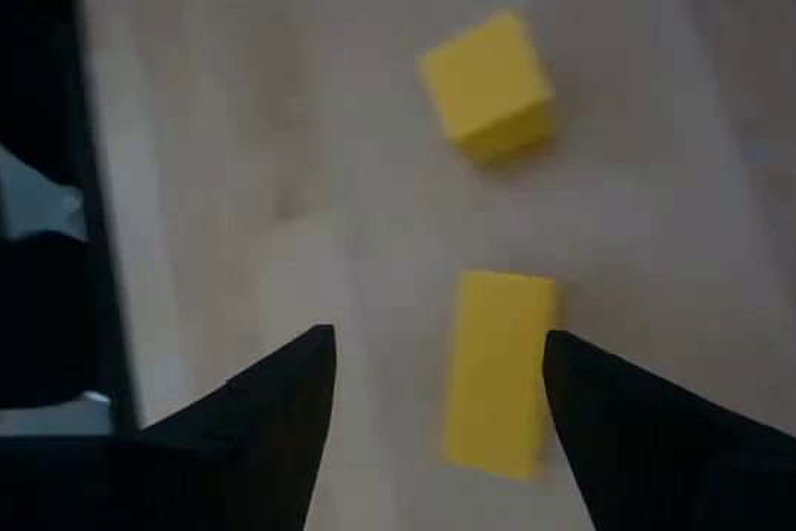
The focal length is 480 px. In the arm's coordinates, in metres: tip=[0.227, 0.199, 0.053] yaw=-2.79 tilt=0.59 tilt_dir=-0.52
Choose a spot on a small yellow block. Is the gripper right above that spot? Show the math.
Small yellow block: pixel (490, 89)
Going straight down, the gripper lands at: (477, 339)
Gap right in the picture ≈ 0.007 m
Gap up in the picture ≈ 0.070 m
Picture right, in the arm's axes = (cos(yaw), sin(yaw)) = (cos(-2.79), sin(-2.79)) = (-0.939, -0.344)
Picture up, in the arm's axes = (-sin(yaw), cos(yaw)) = (0.344, -0.939)
Move = gap right * picture right + gap up * picture up = 0.007 * (-0.939, -0.344) + 0.070 * (0.344, -0.939) = (0.018, -0.068) m
Goal = tip + move = (0.227, 0.199) + (0.018, -0.068) = (0.245, 0.131) m
Length of the move = sqrt(0.018^2 + (-0.068)^2) = 0.070 m
Lined up (within 0.02 m)? 0.070 >= 0.02, so no
